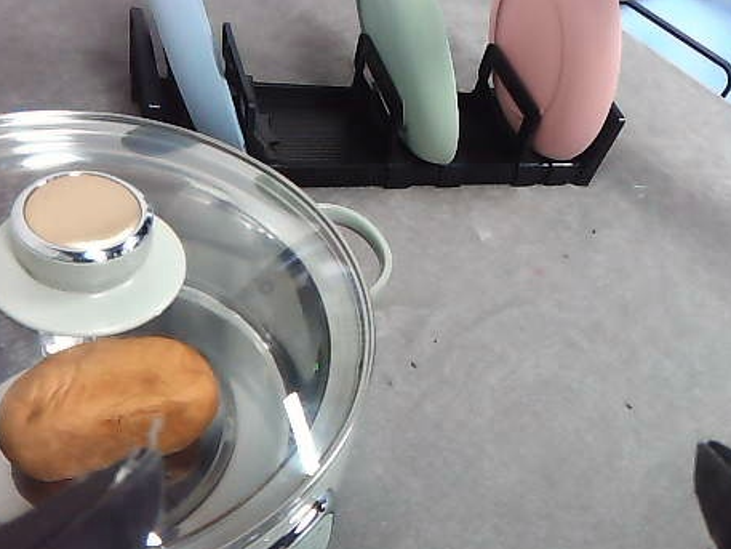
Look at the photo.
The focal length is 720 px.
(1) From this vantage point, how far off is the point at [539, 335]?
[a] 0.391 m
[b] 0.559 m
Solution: [b] 0.559 m
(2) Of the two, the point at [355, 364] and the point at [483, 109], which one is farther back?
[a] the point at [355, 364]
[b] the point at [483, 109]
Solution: [b] the point at [483, 109]
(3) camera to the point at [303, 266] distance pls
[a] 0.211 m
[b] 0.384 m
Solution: [b] 0.384 m
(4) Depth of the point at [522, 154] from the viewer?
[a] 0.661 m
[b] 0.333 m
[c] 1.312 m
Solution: [a] 0.661 m
